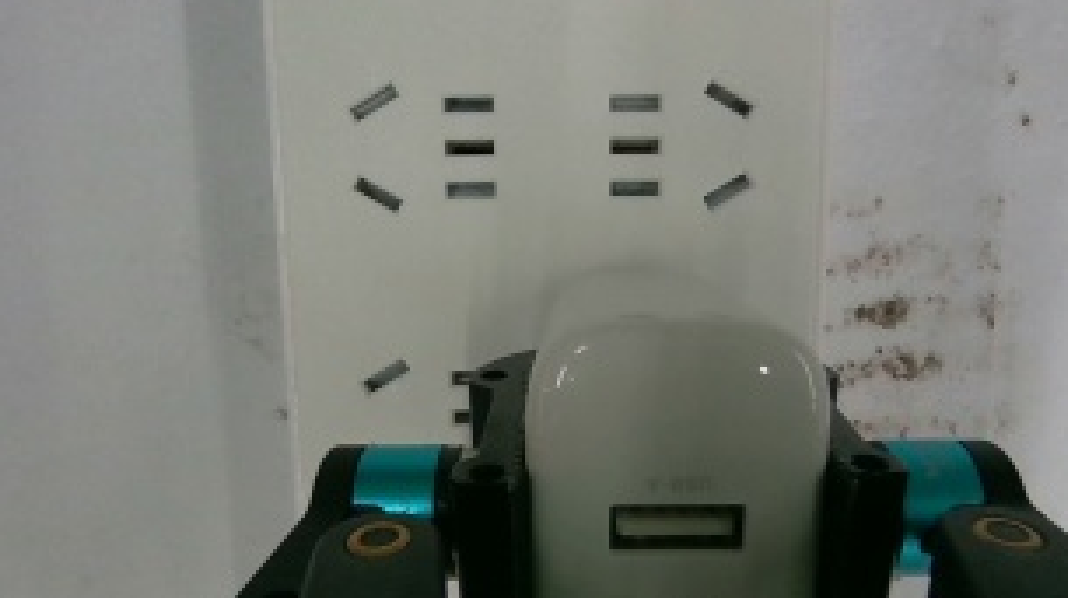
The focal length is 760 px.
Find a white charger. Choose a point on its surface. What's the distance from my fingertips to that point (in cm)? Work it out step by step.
Where the fingertips would meet: pixel (626, 414), depth ≈ 11.2 cm
White charger: pixel (684, 564), depth ≈ 7.9 cm
Forward = object depth − fingertip depth = 7.9 − 11.2 = -3.3 cm
Right of the fingertips ≈ 0.3 cm
Down from the fingertips ≈ 1.4 cm
Total distance = √(forward² + right² + down²) = √((-3.3)² + 0.3² + 1.4²) = 3.6 cm
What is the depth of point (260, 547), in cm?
15.5
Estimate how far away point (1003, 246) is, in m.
0.147
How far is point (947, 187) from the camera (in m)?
0.145
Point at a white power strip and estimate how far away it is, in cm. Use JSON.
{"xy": [541, 162], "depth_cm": 11.6}
